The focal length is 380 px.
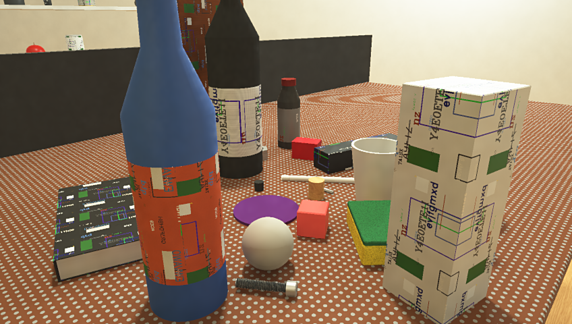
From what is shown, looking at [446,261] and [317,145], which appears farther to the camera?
[317,145]

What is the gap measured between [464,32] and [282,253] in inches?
104.20

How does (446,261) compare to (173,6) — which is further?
(446,261)

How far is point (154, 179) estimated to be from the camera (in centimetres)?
29.9

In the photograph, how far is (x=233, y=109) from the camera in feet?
2.029

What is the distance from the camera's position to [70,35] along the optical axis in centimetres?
181.7

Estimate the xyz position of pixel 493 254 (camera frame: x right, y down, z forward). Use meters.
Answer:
(0.194, 0.087, 0.357)

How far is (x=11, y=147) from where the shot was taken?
77.7 cm

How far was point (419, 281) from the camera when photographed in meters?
0.348

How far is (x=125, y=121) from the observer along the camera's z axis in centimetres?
29.2

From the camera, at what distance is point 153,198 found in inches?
12.01

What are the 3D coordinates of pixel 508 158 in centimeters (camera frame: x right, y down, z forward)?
(18.6, -0.3, 31.8)

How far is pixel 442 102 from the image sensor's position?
0.293 metres

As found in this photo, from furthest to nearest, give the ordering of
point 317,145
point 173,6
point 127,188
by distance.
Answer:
1. point 317,145
2. point 127,188
3. point 173,6

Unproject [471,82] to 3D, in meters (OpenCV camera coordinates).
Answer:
(0.155, -0.066, 0.319)

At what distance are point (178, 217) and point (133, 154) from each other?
2.40 inches

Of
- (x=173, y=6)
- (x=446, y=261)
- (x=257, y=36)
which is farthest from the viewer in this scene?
(x=257, y=36)

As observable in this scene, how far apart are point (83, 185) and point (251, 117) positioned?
0.276m

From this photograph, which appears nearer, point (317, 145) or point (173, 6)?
point (173, 6)

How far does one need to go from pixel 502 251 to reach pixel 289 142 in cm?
46.0

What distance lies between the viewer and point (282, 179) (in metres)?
0.648

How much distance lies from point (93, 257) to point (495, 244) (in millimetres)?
406

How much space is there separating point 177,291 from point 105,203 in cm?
23.8
